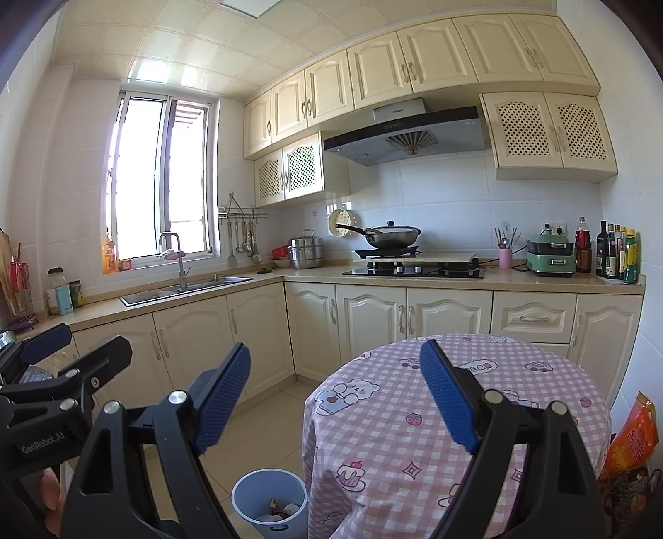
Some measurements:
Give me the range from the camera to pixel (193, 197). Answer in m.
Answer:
1.789 m.
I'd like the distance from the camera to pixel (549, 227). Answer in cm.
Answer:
110.2 cm.
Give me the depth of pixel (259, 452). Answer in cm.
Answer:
102.3 cm.
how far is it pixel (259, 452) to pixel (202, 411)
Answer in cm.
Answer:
130.4 cm.
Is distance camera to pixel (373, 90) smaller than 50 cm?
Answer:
No.
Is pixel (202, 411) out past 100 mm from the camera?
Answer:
No.
